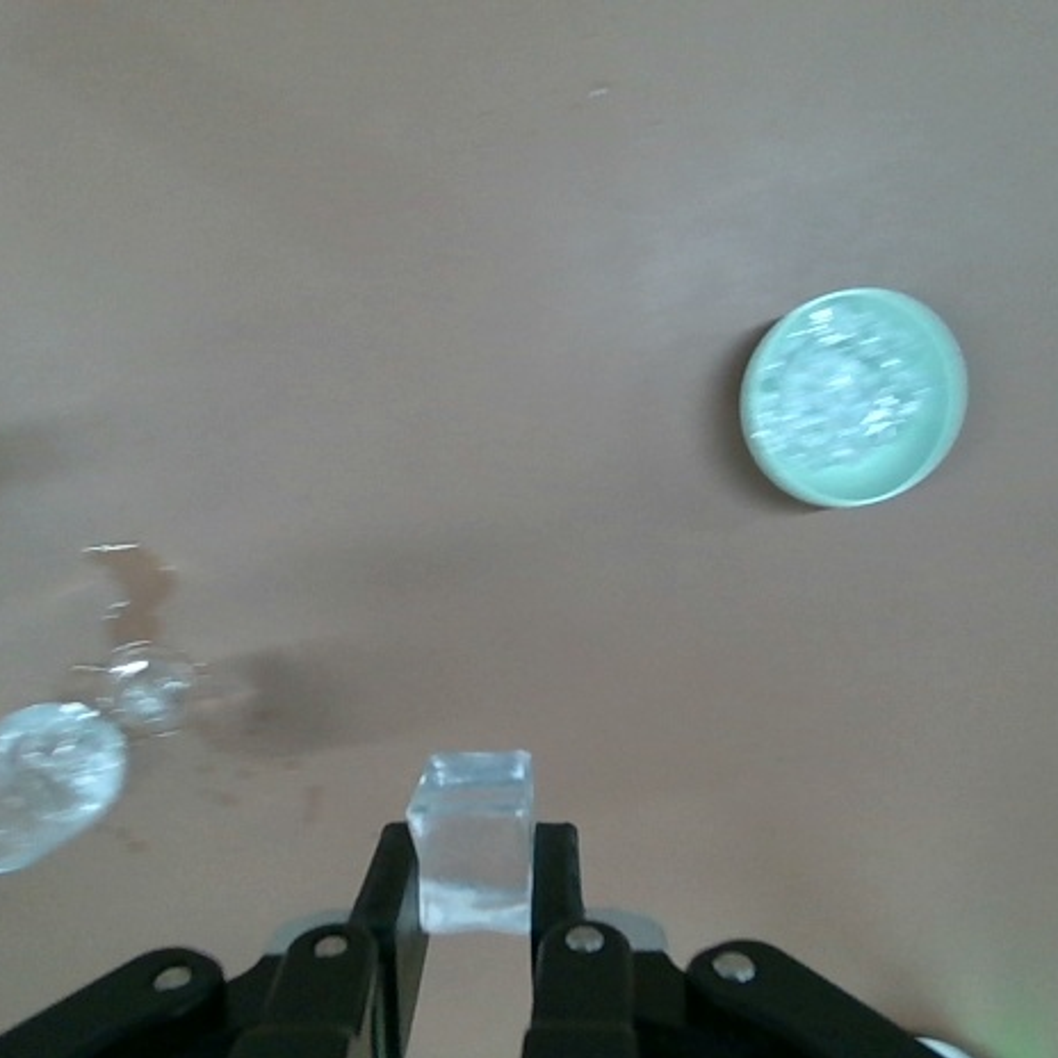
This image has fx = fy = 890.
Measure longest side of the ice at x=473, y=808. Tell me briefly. Somewhere around 3.1 centimetres.
